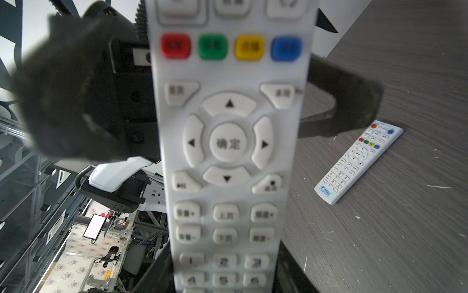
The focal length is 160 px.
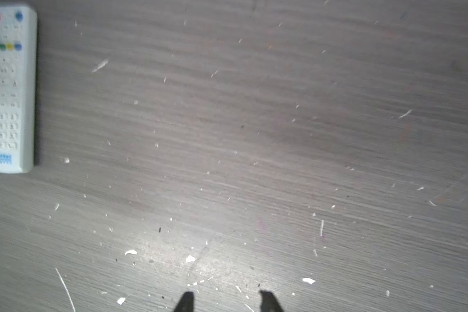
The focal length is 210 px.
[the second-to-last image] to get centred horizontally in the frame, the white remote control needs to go left.
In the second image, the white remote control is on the left.
